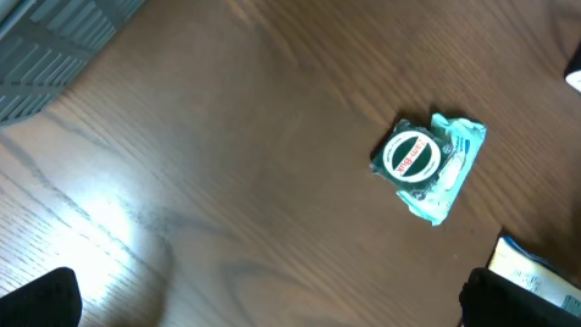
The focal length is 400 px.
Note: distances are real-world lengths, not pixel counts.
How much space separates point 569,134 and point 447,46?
0.204m

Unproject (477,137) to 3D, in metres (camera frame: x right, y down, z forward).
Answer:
(0.202, -0.029, 0.440)

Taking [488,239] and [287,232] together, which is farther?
[488,239]

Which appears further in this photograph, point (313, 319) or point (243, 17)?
point (313, 319)

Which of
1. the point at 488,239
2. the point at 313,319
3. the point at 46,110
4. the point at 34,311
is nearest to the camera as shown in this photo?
the point at 34,311

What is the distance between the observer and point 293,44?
0.408m

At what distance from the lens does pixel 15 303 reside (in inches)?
2.87

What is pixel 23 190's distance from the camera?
1.183 ft

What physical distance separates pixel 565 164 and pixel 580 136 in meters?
0.040

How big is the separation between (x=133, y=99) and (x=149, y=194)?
95 mm

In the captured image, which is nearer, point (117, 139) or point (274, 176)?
point (117, 139)

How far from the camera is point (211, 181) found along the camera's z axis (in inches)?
15.91

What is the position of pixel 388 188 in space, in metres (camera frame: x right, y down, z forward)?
(0.110, 0.028, 0.456)

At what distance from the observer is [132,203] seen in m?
0.387

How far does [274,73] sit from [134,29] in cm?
14.2

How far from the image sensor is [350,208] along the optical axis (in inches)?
17.59

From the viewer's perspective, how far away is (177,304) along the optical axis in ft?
1.350

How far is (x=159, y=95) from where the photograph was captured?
381mm

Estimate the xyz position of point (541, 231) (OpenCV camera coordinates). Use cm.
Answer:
(31.5, 8.5, 51.7)

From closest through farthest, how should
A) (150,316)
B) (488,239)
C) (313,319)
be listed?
(150,316), (313,319), (488,239)

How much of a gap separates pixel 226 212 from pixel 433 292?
0.886ft

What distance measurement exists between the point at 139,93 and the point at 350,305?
1.073ft

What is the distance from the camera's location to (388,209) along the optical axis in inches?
18.06
